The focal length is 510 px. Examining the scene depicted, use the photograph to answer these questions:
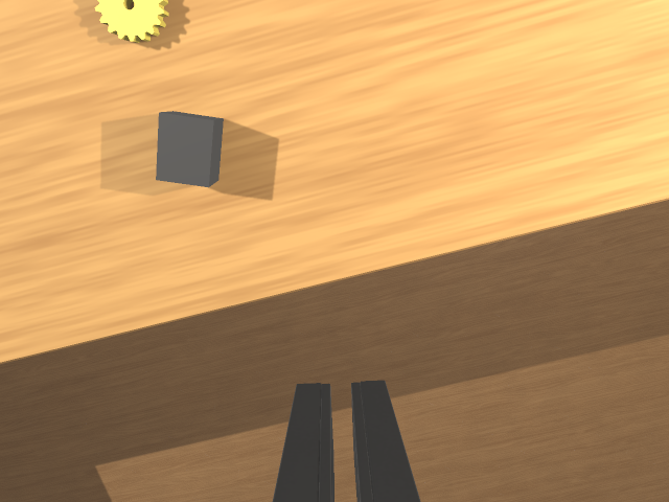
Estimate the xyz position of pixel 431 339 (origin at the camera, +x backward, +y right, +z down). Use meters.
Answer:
(-1.038, 0.197, 0.180)

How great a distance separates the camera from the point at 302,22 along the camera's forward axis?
12.04 inches

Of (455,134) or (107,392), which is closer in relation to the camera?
(455,134)

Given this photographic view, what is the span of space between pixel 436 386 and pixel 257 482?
455 millimetres

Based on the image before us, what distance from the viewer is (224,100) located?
0.319 m

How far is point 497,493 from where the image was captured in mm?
1149

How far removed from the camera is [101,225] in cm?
34.1

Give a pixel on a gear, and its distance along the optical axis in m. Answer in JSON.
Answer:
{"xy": [133, 19], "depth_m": 0.295}

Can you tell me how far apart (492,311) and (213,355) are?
22.54 inches

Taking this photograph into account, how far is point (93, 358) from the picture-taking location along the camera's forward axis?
1.046m

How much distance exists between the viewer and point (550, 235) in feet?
3.205

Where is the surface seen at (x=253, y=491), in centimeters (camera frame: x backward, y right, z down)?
(-114.4, -18.2, 53.8)

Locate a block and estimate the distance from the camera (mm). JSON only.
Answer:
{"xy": [188, 149], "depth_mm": 299}

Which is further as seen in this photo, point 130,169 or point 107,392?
point 107,392

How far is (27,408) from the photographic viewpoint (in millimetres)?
1079

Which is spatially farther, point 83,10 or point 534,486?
point 534,486

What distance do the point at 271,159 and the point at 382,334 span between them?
2.472 feet

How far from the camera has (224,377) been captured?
1.061 meters

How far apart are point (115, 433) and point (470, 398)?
2.508 ft
